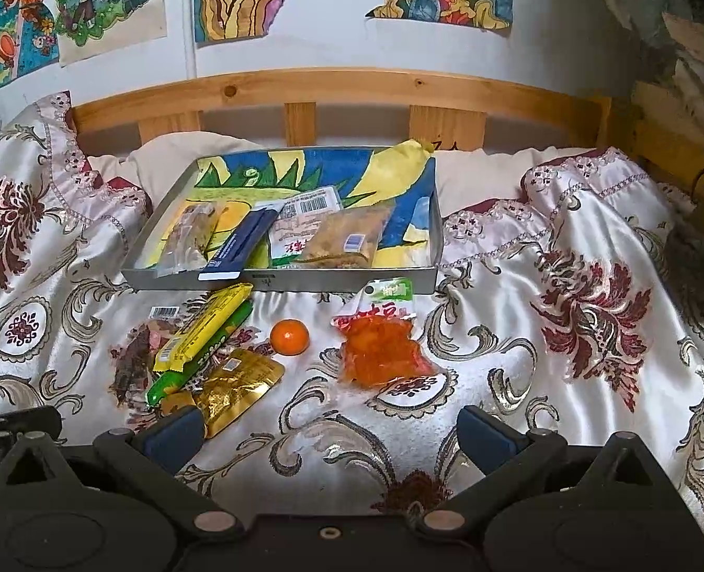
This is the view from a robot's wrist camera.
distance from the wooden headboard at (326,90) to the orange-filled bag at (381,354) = 425 millimetres.
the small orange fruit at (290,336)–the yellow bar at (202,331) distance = 78 millimetres.
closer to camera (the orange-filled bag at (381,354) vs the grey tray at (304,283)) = The orange-filled bag.
